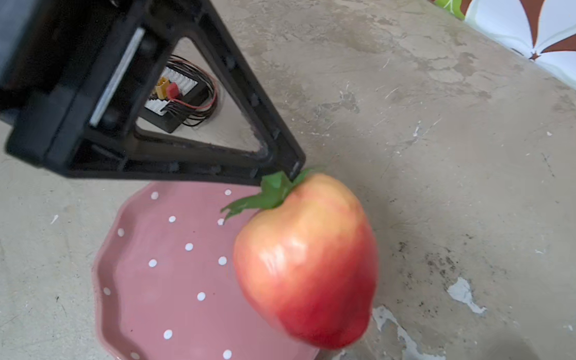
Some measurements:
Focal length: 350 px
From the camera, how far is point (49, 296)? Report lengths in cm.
I'd say 27.2 cm.
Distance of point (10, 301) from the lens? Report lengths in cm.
26.9 cm or so.
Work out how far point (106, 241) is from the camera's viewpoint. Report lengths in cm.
Roughly 27.3 cm from the viewpoint.
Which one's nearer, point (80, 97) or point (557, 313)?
The nearer one is point (80, 97).
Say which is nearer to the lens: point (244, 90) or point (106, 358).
Pretty sure it's point (244, 90).
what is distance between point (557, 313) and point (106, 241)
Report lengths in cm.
Estimated: 37.0 cm.
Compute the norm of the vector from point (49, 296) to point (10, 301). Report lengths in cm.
About 2.9 cm.
